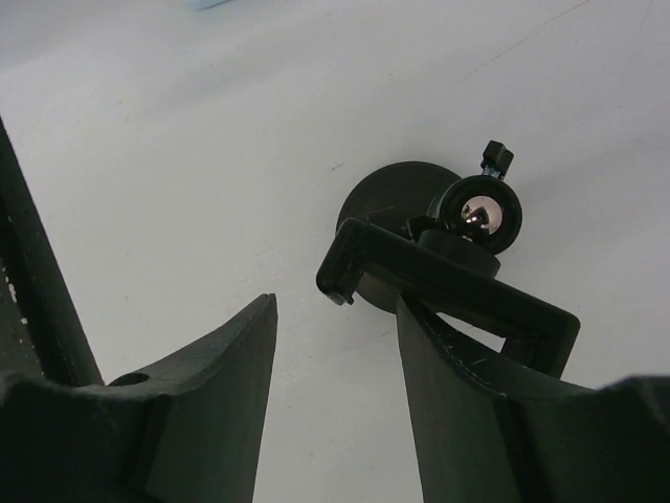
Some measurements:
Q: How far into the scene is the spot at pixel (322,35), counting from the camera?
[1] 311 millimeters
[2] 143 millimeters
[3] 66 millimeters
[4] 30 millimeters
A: [1]
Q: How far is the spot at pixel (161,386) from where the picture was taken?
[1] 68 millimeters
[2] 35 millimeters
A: [1]
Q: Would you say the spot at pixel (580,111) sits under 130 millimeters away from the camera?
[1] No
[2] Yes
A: [1]
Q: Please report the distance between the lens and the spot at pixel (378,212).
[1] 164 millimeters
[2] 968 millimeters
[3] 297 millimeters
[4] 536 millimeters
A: [3]
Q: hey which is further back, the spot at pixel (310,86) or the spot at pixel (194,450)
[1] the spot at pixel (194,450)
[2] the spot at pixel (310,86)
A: [2]
